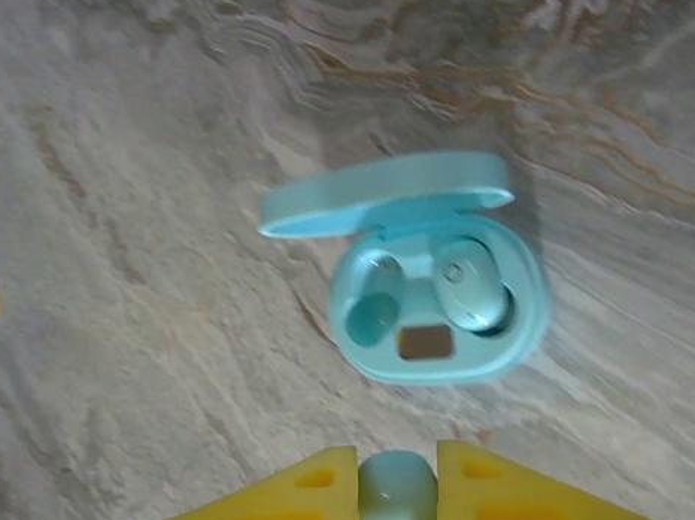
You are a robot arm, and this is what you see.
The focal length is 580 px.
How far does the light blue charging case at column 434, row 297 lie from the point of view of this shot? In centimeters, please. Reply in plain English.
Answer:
The light blue charging case at column 434, row 297 has a depth from the camera of 14.0 cm.
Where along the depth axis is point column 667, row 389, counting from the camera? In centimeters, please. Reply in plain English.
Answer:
The depth of point column 667, row 389 is 12.7 cm.
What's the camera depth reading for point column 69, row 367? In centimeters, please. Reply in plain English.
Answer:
The camera is separated from point column 69, row 367 by 26.0 cm.
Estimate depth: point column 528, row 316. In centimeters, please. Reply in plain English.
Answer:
The camera sees point column 528, row 316 at a depth of 12.9 cm.
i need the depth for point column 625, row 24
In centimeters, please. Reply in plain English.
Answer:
The depth of point column 625, row 24 is 13.4 cm.
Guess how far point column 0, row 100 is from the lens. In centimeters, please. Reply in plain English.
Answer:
Along the camera's viewing axis, point column 0, row 100 is 30.2 cm out.
